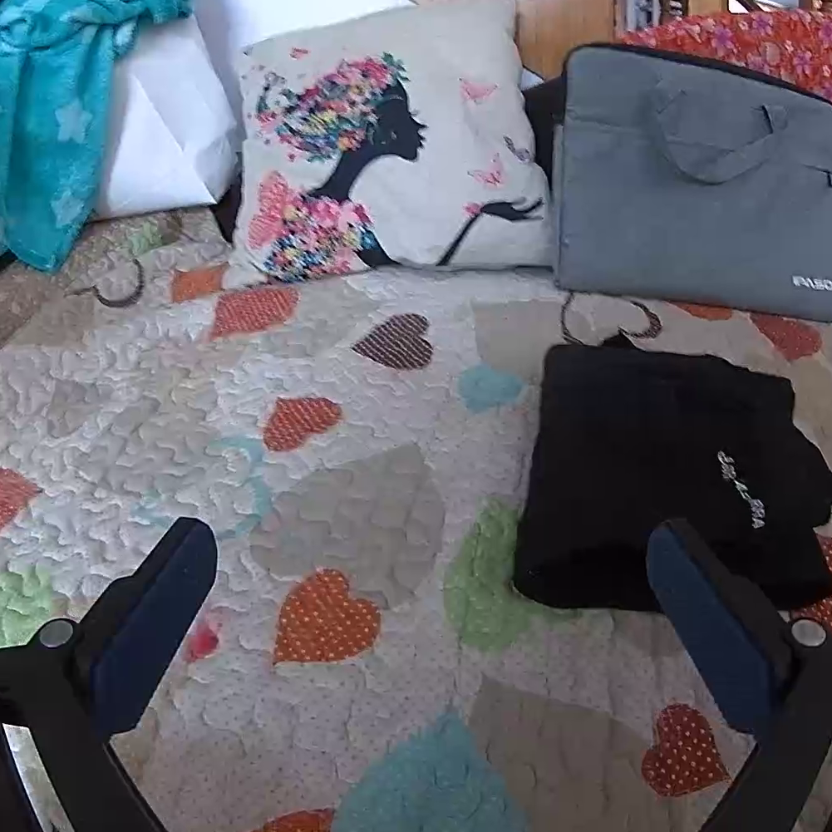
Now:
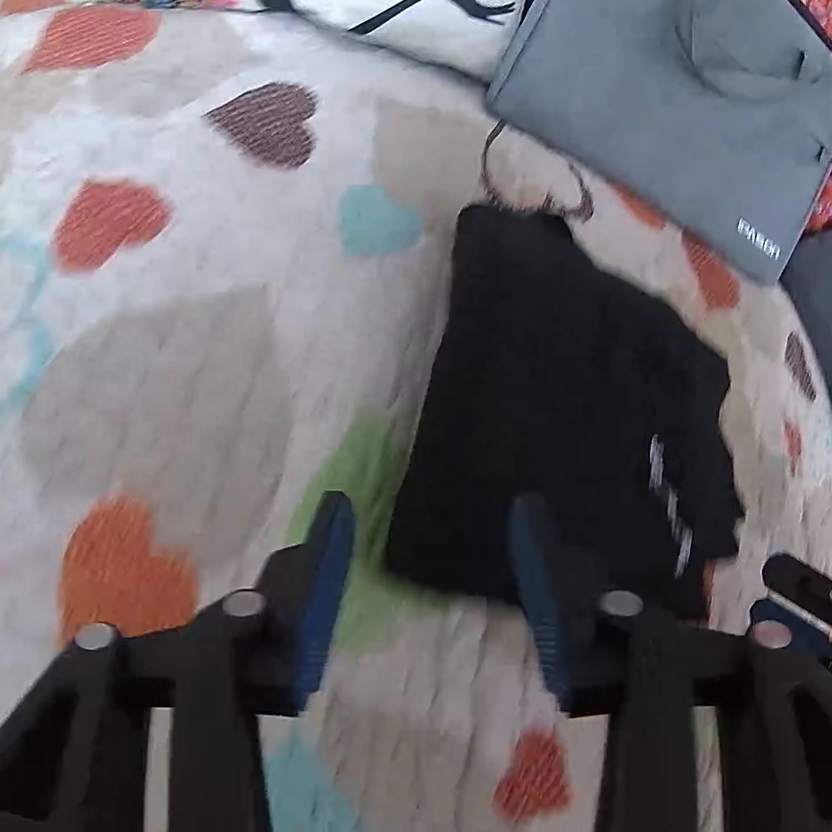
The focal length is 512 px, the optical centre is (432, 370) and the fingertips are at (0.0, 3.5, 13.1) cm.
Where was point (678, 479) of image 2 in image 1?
[749, 473]
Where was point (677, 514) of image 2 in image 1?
[748, 494]
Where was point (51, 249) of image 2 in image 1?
[261, 441]
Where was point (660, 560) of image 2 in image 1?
[735, 526]
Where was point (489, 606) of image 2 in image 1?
[616, 611]
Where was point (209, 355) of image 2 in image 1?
[382, 486]
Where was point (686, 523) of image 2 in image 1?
[755, 497]
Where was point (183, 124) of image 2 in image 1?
[337, 356]
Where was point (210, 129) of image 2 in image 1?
[358, 356]
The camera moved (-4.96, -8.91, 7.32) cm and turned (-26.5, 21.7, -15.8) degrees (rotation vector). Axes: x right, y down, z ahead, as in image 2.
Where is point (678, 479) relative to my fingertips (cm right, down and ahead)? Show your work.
Same point in image 1: (749, 473)
Lens distortion: too large to triangulate
Depth by eye: about 22.5 cm
Right of the camera: about 12.0 cm
Down from the camera: about 5.3 cm
Offset = (right, down, depth) - fingertips = (12.0, 5.3, 22.5) - (0.0, 3.5, 13.1) = (12.0, 1.8, 9.4) cm
Between the fingers? no
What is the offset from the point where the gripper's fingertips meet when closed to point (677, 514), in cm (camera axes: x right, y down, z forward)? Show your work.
Same point in image 1: (748, 494)
Lens distortion: too large to triangulate
Depth by eye: about 20.4 cm
Right of the camera: about 11.0 cm
Down from the camera: about 6.4 cm
Offset = (right, down, depth) - fingertips = (11.0, 6.4, 20.4) - (0.0, 3.5, 13.1) = (11.0, 2.9, 7.3) cm
Between the fingers? no
